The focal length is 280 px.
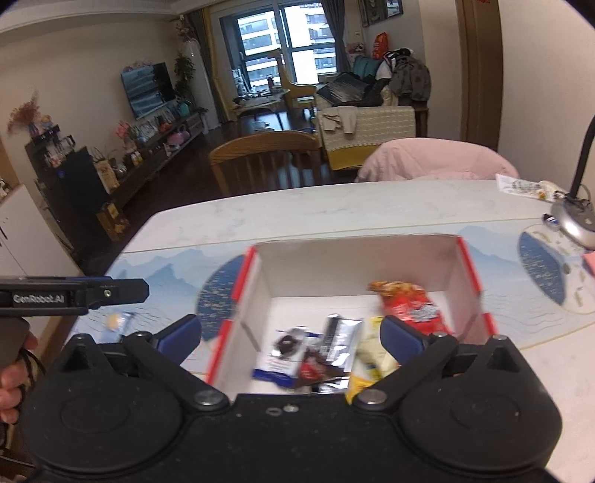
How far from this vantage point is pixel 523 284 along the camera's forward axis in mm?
339

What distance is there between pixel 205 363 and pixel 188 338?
29.1 centimetres

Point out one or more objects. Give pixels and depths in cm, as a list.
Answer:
- red-walled white cardboard box [461, 268]: 29.6 cm
- counter [335, 201]: 60.5 cm

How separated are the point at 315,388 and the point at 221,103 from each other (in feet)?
16.16

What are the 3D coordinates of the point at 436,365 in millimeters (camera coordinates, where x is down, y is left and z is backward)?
(32, -41, -67)

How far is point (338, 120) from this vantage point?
1741 millimetres

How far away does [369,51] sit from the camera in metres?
3.09

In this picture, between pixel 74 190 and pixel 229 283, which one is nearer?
pixel 229 283

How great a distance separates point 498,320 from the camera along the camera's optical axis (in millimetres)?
311

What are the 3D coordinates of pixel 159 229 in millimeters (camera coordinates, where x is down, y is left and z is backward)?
(-61, 346, -667)

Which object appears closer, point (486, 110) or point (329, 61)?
point (486, 110)

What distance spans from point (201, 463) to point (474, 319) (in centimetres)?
30.6

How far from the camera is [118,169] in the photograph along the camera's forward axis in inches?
95.68

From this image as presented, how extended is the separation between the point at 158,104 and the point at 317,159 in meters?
3.52

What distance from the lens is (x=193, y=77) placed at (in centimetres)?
369.3

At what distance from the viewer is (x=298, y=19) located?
3371 millimetres

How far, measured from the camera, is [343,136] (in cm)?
182.0

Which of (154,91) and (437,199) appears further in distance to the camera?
(154,91)
